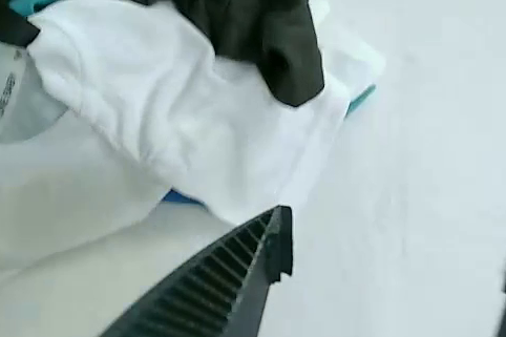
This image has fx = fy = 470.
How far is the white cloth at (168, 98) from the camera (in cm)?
26.3
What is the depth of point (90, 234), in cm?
27.0
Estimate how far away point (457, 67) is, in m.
0.370
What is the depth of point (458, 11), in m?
0.394
